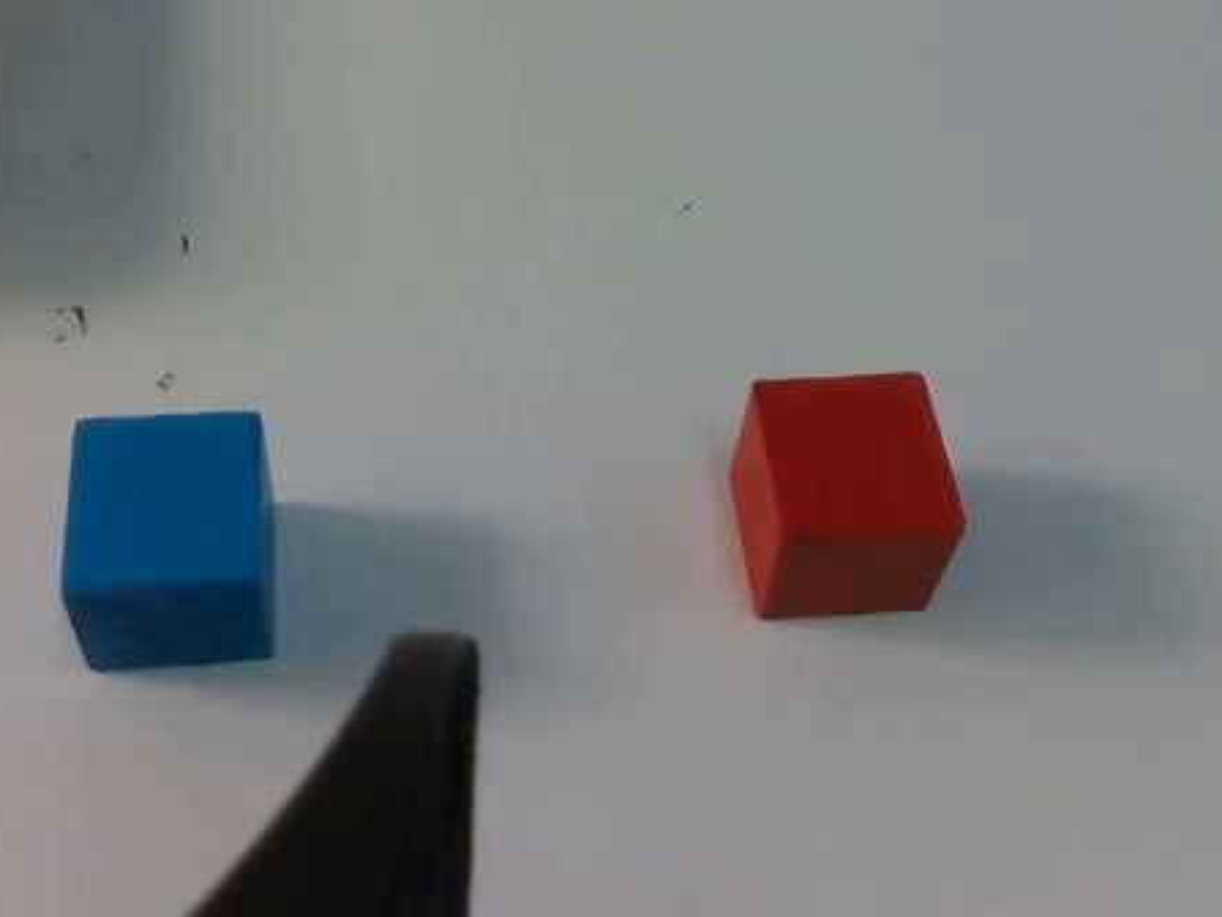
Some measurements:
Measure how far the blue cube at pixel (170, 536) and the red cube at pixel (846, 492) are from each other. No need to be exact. 17 centimeters
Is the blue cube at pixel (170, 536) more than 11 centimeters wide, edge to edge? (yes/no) no
